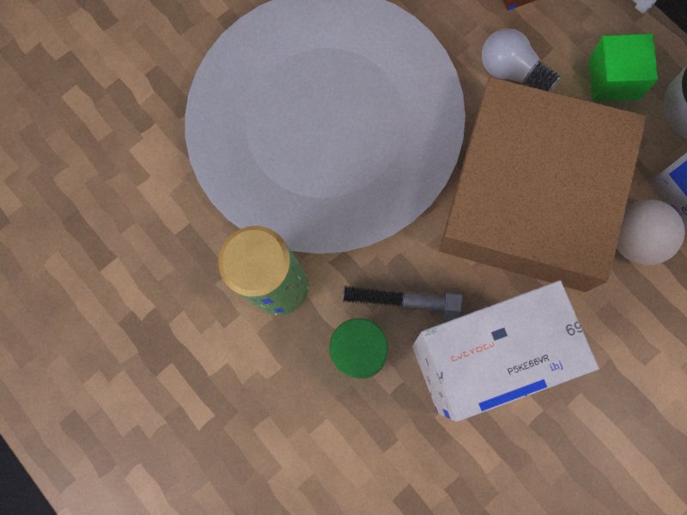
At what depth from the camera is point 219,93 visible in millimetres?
652

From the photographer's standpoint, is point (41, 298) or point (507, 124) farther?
point (41, 298)

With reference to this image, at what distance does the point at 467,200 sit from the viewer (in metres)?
0.56

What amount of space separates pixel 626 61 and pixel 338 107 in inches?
10.31

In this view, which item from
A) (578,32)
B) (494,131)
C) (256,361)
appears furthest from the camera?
(578,32)

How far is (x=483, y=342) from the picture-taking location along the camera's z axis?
1.454 ft

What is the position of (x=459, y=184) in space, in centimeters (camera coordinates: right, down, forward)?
(9.7, -6.1, 56.6)

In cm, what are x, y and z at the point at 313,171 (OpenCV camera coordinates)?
(-2.8, -8.2, 64.0)

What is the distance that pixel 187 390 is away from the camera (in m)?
0.61

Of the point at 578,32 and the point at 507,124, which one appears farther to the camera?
the point at 578,32

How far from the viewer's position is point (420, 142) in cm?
63.3

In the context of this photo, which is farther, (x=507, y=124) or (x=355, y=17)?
(x=355, y=17)

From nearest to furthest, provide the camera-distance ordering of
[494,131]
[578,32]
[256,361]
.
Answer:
[494,131], [256,361], [578,32]

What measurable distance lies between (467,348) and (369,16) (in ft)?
1.20

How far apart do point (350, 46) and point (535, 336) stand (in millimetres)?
358

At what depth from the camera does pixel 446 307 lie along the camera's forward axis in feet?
1.93

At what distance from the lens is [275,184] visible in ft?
2.10

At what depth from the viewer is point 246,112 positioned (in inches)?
25.77

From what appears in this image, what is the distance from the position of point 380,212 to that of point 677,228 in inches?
9.86

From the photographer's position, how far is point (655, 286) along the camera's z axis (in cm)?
60.4

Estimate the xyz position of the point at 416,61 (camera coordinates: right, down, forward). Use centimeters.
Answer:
(6.9, -18.7, 64.6)

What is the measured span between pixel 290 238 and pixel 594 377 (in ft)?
0.97

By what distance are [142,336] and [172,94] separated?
0.24 metres
